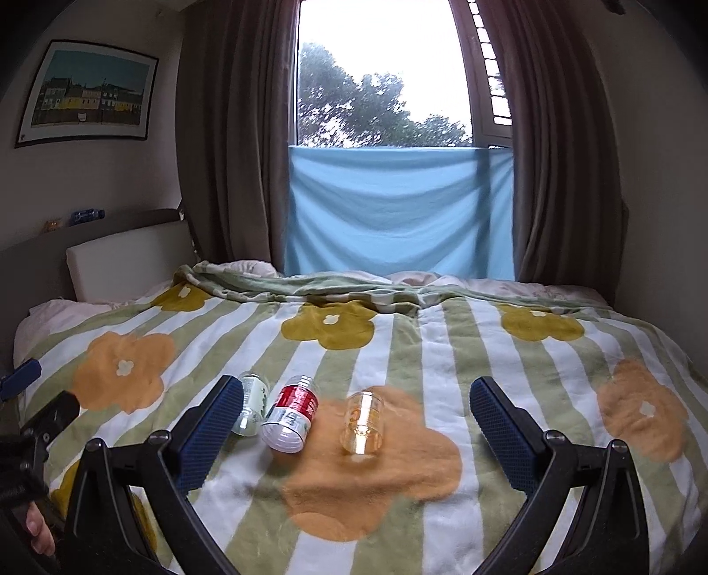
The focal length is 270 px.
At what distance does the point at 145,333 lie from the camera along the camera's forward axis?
0.544m

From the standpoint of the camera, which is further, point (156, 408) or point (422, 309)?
point (422, 309)

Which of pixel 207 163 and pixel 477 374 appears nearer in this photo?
pixel 477 374

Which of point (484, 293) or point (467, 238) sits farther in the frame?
point (467, 238)

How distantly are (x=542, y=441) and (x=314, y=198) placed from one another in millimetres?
1256

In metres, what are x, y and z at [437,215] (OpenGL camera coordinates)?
(0.367, 0.384, -1.118)

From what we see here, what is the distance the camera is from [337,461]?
1.054ft

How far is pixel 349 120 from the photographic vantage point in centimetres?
106.0

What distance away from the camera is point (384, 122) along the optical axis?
3.424 ft

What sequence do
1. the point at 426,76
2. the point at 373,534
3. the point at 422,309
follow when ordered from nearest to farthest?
the point at 373,534 < the point at 422,309 < the point at 426,76

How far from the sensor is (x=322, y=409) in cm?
42.4

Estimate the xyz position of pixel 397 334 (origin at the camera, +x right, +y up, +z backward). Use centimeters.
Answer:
(10.2, -7.3, -62.9)

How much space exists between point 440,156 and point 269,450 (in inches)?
47.51

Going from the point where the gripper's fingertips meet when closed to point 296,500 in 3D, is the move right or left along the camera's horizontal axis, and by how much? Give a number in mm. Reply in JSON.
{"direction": "left", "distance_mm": 71}

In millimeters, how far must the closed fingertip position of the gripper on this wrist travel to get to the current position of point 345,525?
236

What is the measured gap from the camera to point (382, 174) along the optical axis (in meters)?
1.097

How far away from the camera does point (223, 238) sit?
1155mm

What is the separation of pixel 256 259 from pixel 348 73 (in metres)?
1.011

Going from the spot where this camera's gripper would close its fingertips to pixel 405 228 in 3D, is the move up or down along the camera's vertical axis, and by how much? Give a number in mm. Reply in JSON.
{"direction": "up", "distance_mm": 366}

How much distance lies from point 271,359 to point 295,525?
0.370 metres

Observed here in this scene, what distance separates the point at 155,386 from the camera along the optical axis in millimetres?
436

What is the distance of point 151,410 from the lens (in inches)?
14.60

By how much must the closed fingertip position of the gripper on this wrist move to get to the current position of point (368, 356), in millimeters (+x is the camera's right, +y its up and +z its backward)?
(29, -76, -436)

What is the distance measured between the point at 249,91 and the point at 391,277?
1.007 metres

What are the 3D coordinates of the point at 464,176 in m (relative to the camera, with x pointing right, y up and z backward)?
(0.488, 0.555, -1.035)

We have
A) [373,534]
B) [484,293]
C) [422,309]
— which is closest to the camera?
[373,534]

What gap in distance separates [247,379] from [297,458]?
0.515ft
